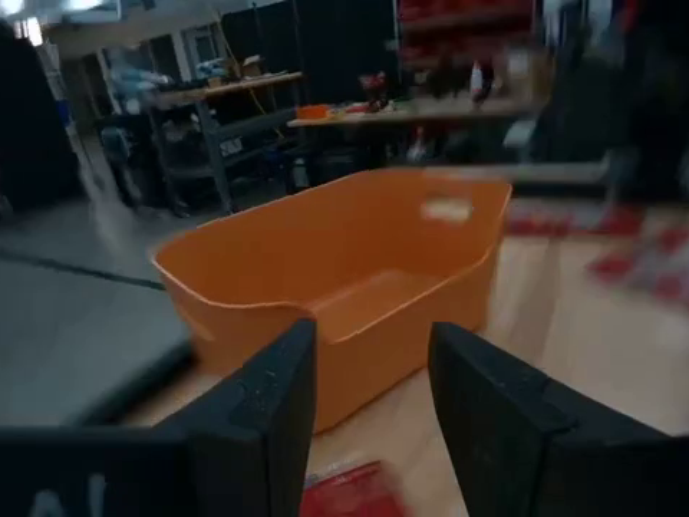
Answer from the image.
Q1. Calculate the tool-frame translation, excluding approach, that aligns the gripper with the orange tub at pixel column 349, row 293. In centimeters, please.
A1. right 0.1 / down 14.5

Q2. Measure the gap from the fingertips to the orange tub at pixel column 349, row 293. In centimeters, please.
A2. 38.9

